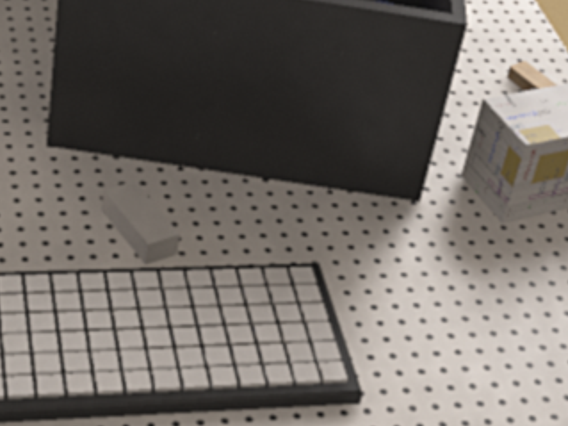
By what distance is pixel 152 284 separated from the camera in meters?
1.080

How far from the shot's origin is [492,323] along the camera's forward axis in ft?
3.705

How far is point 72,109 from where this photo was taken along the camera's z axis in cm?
118.3

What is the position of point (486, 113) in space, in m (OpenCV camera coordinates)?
(0.160, -0.079, 1.210)

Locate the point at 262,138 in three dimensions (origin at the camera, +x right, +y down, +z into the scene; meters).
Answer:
(-0.017, -0.058, 1.193)

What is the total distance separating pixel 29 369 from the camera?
3.282 feet

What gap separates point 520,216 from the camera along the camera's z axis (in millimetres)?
1226

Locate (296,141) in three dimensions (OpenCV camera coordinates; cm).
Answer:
(1.0, -5.5, 119.4)

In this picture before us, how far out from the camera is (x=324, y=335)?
1.067 metres

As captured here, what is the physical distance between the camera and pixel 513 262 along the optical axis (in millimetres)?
1186

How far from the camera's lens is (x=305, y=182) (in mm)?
1219

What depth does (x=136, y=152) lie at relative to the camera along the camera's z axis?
3.960 ft
